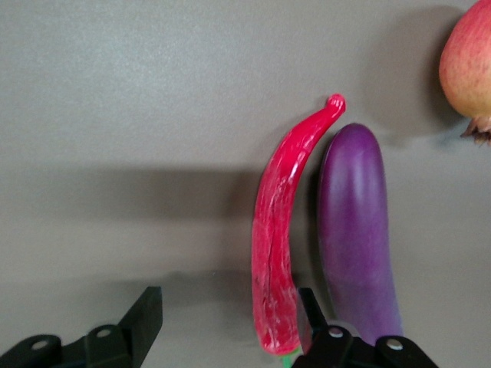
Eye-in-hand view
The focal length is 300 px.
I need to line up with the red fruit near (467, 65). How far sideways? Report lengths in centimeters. Right 12.3 centimeters.
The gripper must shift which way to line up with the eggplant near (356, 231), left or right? Right.
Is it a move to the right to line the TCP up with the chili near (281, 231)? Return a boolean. True
